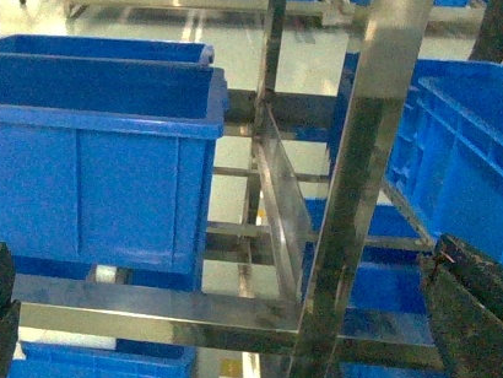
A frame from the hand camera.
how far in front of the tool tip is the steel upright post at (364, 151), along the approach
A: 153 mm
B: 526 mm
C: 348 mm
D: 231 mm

D: 231 mm

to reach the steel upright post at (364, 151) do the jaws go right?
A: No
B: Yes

B: Yes

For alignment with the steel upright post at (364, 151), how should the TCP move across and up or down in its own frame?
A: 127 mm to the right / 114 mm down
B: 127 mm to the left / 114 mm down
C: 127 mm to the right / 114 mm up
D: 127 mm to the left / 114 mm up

A: 127 mm to the right / 114 mm down

